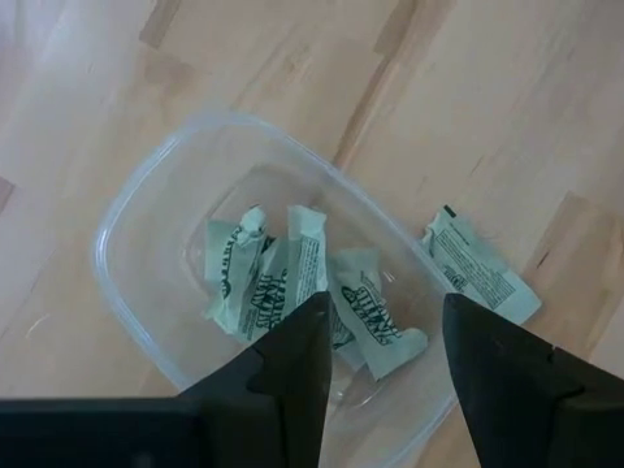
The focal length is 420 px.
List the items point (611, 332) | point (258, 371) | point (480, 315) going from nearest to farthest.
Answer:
point (258, 371) < point (480, 315) < point (611, 332)

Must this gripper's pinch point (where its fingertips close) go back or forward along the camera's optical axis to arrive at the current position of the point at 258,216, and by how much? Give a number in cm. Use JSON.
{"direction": "forward", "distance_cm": 7.3}

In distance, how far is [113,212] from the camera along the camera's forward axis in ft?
0.713

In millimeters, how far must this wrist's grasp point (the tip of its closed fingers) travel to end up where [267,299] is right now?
87

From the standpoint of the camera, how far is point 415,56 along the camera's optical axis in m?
0.192

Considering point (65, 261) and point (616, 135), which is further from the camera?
point (65, 261)

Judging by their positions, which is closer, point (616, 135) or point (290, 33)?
point (616, 135)

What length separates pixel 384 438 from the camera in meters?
0.190

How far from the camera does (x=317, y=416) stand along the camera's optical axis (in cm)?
8.5

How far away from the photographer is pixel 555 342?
0.177 m

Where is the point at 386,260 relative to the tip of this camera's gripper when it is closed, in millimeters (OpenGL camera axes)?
(14, 8, -84)

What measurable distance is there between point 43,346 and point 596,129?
0.285 metres

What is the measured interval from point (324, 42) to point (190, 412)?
0.196 meters

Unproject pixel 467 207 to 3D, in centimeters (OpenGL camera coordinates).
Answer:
(7.1, 1.2, -18.6)

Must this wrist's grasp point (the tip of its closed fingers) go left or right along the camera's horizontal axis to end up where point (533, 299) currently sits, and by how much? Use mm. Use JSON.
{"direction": "right", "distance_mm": 77}

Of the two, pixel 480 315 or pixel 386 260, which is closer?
pixel 480 315

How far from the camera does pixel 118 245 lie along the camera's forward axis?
8.53 inches

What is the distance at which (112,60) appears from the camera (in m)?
0.220

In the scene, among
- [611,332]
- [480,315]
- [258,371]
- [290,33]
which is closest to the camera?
[258,371]

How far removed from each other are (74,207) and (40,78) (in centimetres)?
6.9

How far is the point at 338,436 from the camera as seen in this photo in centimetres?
19.4

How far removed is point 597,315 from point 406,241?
90 millimetres

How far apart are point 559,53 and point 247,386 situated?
0.198 meters

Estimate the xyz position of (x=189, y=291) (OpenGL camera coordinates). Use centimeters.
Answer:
(-5.9, -2.8, -20.9)

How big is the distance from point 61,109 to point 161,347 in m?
0.130

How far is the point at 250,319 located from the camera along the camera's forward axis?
18.9 cm

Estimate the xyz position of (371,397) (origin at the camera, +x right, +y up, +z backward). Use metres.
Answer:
(0.028, -0.075, -0.192)
